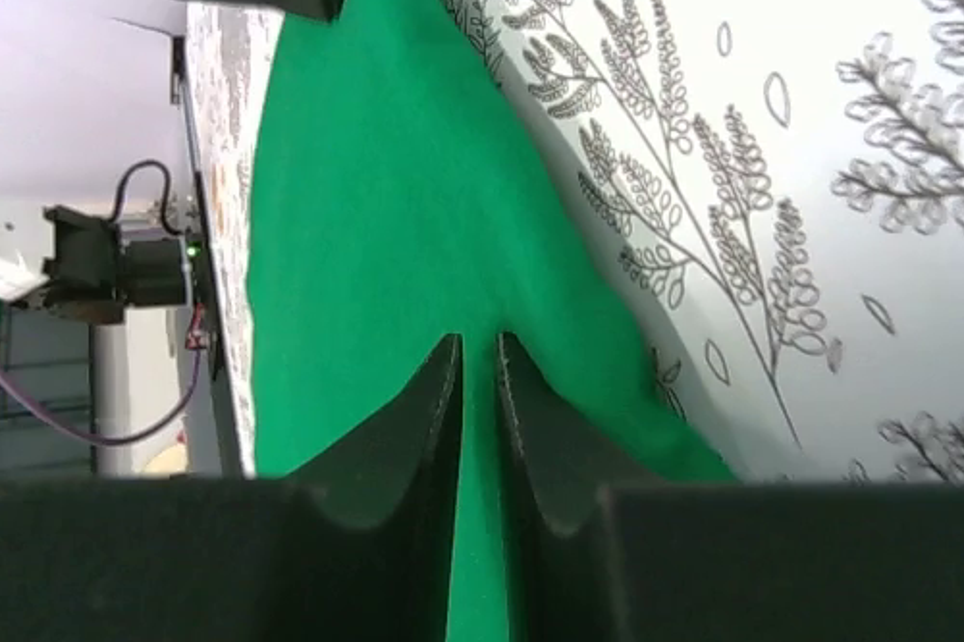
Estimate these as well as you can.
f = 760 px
Prompt: Does the end effector have to travel left to line up with the green cloth located at (411, 222)? (yes/no)
Response: Yes

Prompt: How much more forward travel do the fingers need to be level with the green cloth located at (411, 222), in centimetres? Answer in a sentence.
Response: That'd be 4.0 centimetres.

